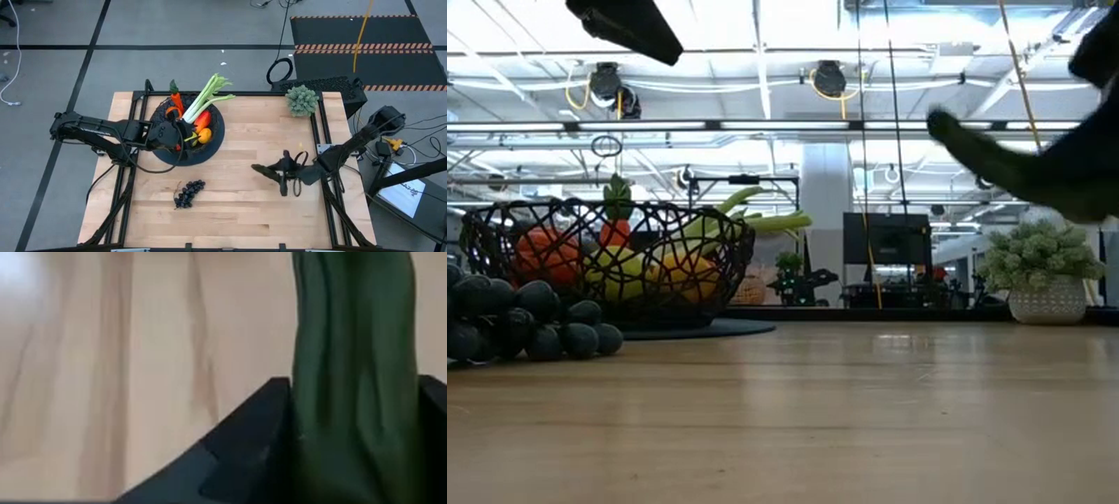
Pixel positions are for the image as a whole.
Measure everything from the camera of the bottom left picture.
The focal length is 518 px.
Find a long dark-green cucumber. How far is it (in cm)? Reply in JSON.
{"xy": [344, 305], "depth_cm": 9.4}
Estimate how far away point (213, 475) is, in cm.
6.4
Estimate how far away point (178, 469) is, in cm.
6.5
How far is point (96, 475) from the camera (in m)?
0.239
